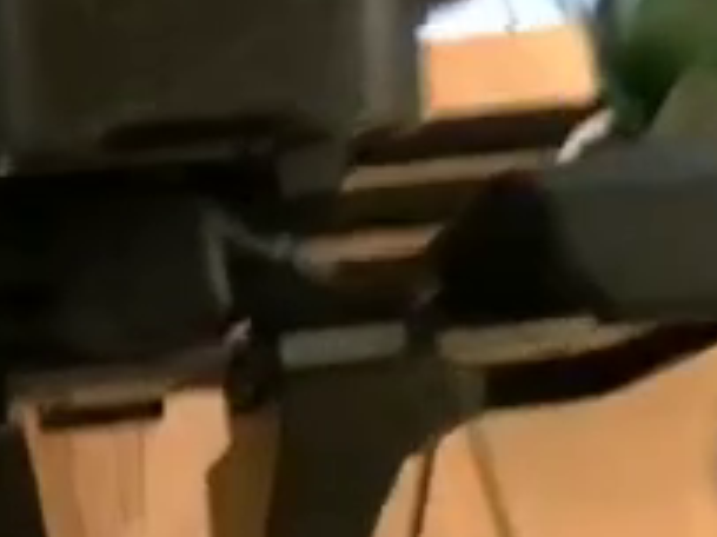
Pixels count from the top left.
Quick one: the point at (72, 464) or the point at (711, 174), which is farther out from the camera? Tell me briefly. The point at (72, 464) is further.
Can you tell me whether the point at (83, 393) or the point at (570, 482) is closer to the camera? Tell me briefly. The nearer one is the point at (83, 393).
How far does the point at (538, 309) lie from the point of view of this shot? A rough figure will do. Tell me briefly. The point at (538, 309) sits about 174 millimetres away.
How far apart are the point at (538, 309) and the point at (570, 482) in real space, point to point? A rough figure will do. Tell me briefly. Roughly 162 millimetres.
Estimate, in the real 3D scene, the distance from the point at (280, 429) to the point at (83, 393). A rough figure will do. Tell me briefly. It comes to 29 millimetres.
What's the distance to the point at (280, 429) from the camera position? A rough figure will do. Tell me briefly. The depth is 157 millimetres.
